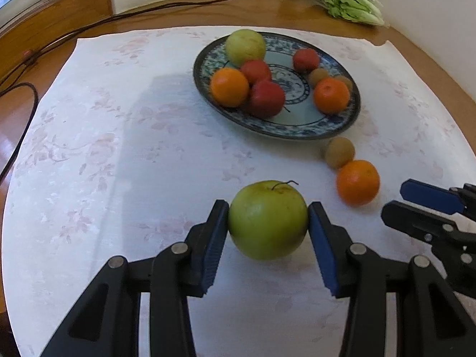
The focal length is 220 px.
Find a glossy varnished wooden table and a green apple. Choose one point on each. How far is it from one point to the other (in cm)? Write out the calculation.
Glossy varnished wooden table: at (417, 50), depth ≈ 50.6 cm
Green apple: at (268, 221), depth ≈ 9.8 cm
Difference across the image ≈ 56.6 cm
Depth difference = 50.6 - 9.8 = 40.8 cm
Distance = √(difference across the image² + depth difference²) = √(56.6² + 40.8²) = 69.8 cm
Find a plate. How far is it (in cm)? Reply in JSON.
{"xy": [275, 130], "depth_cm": 17.9}
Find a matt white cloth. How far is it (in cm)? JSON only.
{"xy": [106, 162], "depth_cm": 14.2}
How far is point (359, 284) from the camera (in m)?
0.06
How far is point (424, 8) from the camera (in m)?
0.45
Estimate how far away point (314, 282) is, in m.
0.13
